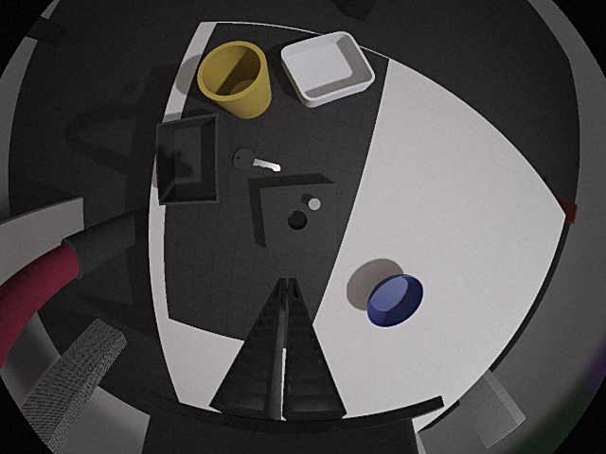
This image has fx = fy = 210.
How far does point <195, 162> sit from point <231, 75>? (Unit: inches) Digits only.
4.4
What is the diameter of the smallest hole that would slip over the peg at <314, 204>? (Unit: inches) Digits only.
0.5
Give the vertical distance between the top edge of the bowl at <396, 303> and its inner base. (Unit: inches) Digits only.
0.9
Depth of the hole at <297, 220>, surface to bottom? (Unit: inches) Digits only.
0.7
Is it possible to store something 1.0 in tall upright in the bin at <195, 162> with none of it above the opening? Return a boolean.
True
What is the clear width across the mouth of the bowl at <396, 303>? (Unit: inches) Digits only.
3.5
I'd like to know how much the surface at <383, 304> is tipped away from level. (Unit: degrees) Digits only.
0
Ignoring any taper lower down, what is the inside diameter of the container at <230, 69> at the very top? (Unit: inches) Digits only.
2.0
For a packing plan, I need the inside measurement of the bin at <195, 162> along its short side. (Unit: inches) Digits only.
2.8
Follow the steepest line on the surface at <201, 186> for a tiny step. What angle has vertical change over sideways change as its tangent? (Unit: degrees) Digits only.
0
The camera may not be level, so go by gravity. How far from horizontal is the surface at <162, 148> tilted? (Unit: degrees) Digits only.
88
